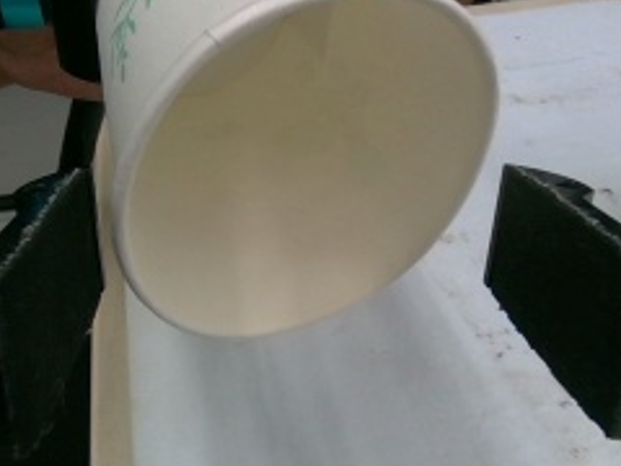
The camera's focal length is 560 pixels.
Checking the surface at (549, 438) against the surface at (415, 324), the farther from the camera turns out to be the surface at (415, 324).
The z-distance from the camera to the surface at (60, 192) is 8.8 centimetres.
Relative to the camera, the surface at (6, 185) sits at a depth of 147.6 centimetres.
From the viewpoint of this photo, the surface at (174, 337) is 23.5 centimetres away.
From the lens, the surface at (485, 192) is about 32.0 centimetres away.
The Euclidean distance from the surface at (485, 192) to the surface at (596, 42) measures 27.2 centimetres.
